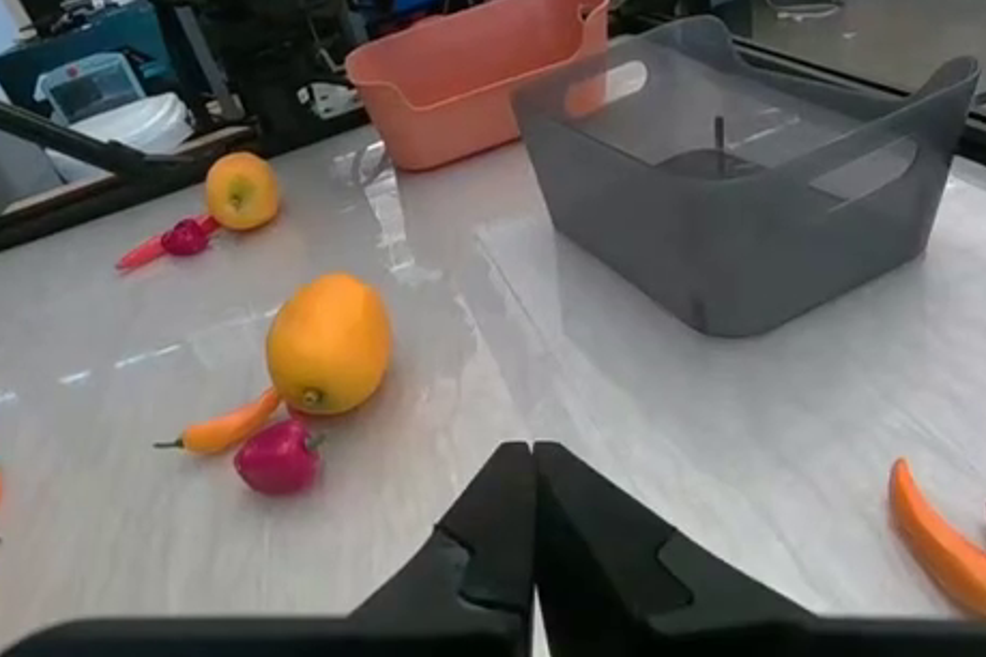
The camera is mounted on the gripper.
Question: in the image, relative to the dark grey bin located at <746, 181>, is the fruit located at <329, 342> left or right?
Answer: left

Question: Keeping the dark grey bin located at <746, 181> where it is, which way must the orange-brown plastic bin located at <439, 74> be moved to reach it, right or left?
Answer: right

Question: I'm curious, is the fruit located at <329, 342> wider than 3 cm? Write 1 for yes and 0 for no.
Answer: 1

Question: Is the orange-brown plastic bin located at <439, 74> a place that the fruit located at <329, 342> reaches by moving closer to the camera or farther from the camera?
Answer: farther

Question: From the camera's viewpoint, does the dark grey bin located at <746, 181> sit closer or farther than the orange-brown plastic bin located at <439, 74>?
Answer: closer

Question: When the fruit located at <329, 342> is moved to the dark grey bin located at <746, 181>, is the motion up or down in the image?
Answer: up

